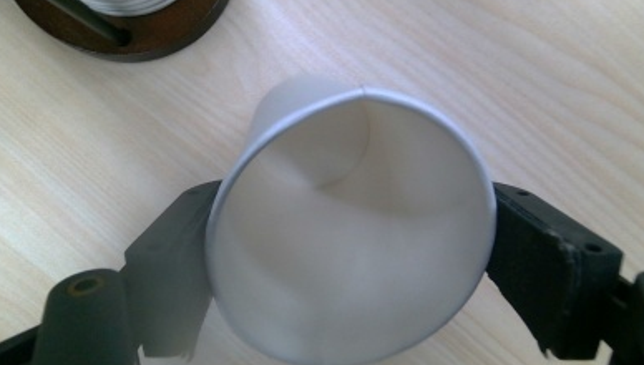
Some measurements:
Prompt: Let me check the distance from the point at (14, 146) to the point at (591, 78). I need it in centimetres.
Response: roughly 29.0 cm

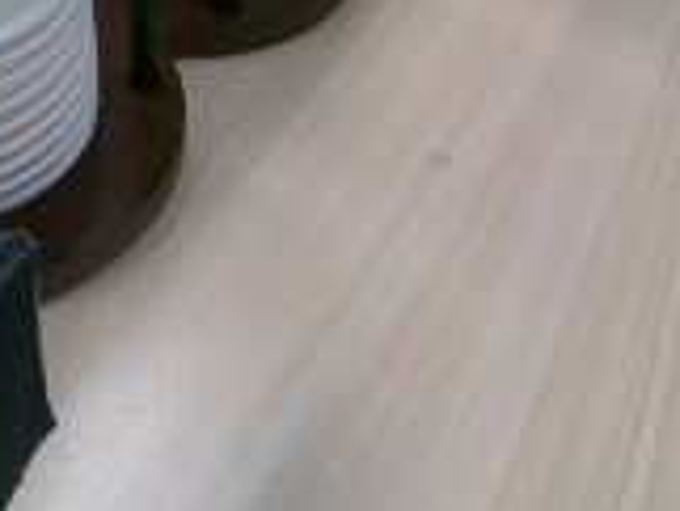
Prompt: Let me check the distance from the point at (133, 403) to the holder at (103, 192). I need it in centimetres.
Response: roughly 4.7 cm

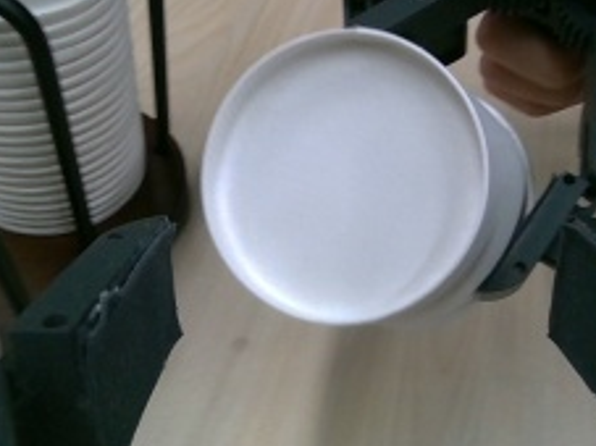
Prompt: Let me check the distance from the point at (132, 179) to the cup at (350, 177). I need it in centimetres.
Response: roughly 16.3 cm

